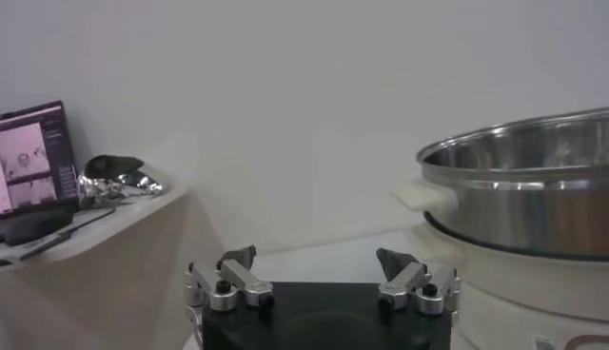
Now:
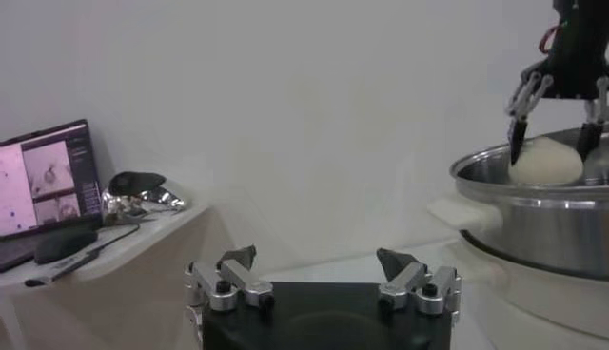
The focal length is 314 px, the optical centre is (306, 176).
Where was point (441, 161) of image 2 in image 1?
[417, 149]
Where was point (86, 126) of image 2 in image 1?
[61, 107]
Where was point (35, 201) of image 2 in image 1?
[9, 184]
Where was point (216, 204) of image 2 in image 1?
[195, 190]
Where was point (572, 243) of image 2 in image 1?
[518, 223]
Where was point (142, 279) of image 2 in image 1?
[121, 263]
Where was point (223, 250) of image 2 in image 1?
[202, 235]
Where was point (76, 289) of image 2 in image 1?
[54, 273]
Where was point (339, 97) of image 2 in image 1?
[318, 84]
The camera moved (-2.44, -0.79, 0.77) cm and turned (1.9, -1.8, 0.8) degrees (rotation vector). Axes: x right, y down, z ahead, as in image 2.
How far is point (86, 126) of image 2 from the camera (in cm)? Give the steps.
In image 1: (61, 107)
Lens distortion: small
With the camera's turn undone = (61, 107) rotated by (-1.9, 1.8, -0.8) degrees = (77, 123)
Disparity in x = 77 - 86 = -9 px, too small to triangulate
Estimated depth: about 68.7 cm
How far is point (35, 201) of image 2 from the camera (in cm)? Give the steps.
In image 1: (9, 184)
Lens distortion: small
With the camera's turn undone = (9, 184) rotated by (-1.9, 1.8, -0.8) degrees = (27, 198)
Disparity in x = 27 - 35 = -8 px, too small to triangulate
Estimated depth: about 71.7 cm
